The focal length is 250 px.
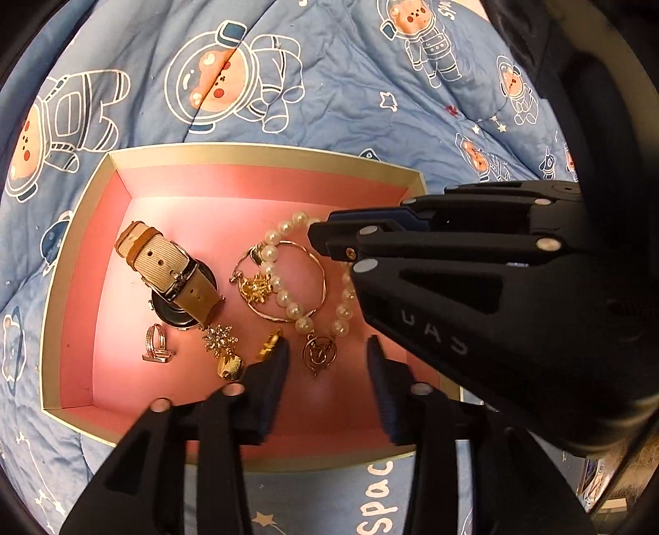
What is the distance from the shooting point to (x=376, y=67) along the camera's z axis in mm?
183

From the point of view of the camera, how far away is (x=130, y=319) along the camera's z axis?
4.41 inches

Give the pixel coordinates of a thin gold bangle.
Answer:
(319,268)

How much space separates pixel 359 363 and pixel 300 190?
112 mm

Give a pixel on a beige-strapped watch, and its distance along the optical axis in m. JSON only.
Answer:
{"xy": [181, 280], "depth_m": 0.082}

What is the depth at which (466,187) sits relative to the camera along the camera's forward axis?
10.5 centimetres

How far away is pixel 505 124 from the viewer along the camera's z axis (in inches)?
9.48

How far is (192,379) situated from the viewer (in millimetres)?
112

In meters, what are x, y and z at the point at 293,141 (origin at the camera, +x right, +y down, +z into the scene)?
(-0.027, -0.105, 0.174)

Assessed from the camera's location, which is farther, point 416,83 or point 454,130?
point 454,130

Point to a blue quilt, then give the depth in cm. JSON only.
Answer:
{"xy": [330, 82], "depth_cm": 16.6}

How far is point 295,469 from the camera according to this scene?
6.9 cm

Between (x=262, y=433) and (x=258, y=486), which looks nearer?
(x=262, y=433)

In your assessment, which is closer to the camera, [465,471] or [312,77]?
[465,471]

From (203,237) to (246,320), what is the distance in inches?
2.32

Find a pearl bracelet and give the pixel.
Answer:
(284, 296)

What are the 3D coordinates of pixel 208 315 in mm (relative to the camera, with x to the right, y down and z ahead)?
(-57, 18, 108)

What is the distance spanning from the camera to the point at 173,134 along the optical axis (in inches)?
4.99

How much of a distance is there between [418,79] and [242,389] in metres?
0.309

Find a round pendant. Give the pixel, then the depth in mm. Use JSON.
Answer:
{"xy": [319, 352], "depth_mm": 135}

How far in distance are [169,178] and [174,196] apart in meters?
0.019

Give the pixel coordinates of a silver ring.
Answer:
(157, 344)

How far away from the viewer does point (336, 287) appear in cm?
15.2
